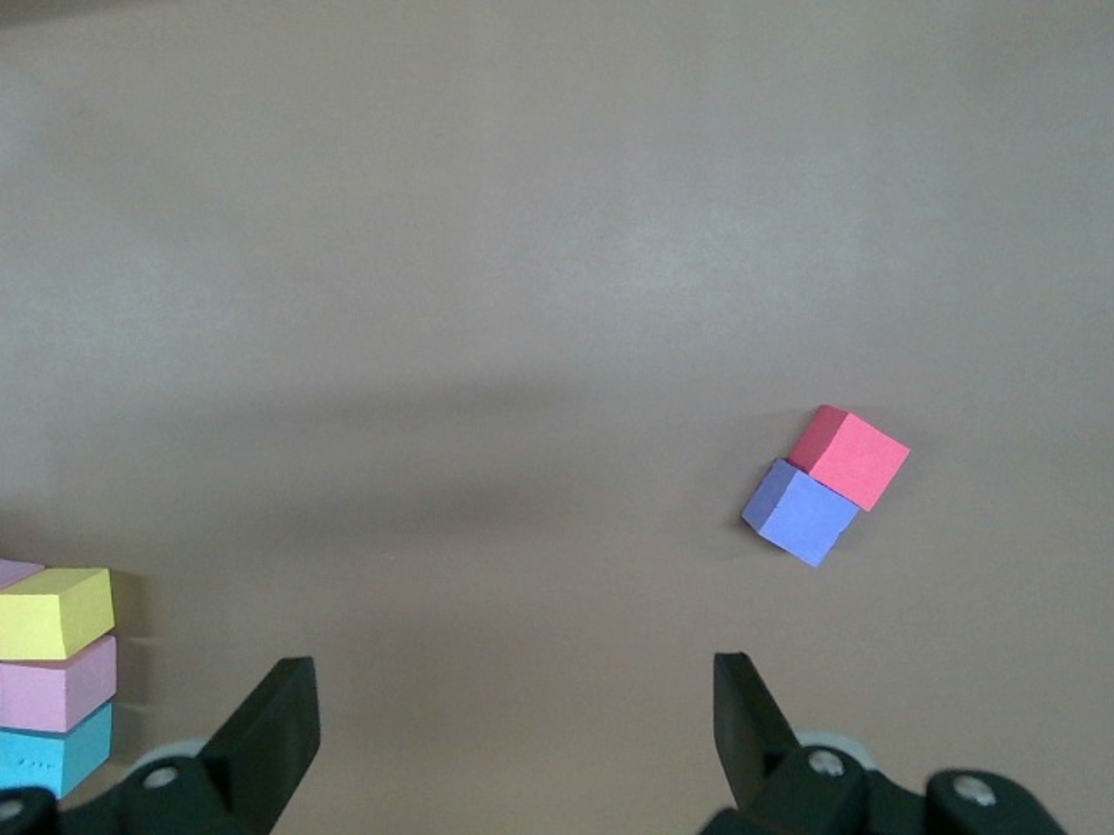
Measured from the camera's view, what's the offset of the pink block at pixel column 841, row 451 from the purple block at pixel column 13, row 573 in left/right, up/down and forward/back?
right by 0.745 m, up by 0.121 m, back by 0.100 m
Is the pink block at pixel column 841, row 451 too wide for fingers limited to a 0.18 m opening? (Y/N)
N
